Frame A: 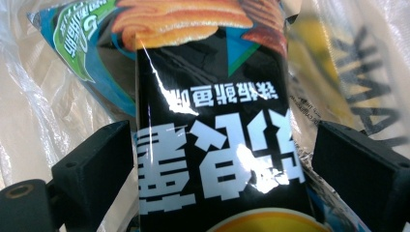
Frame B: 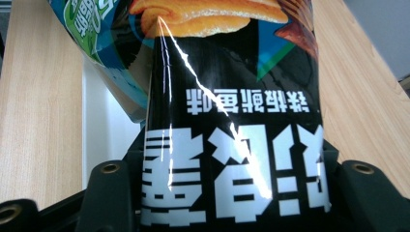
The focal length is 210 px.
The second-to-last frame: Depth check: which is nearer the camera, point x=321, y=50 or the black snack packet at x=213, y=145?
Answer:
black snack packet at x=213, y=145
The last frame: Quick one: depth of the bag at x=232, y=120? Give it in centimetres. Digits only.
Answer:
6.3
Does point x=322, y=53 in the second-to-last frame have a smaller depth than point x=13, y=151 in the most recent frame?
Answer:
yes
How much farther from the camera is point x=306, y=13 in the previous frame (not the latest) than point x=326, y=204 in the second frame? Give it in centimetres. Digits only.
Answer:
8.7
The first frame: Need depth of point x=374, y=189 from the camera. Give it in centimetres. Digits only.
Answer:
6.5
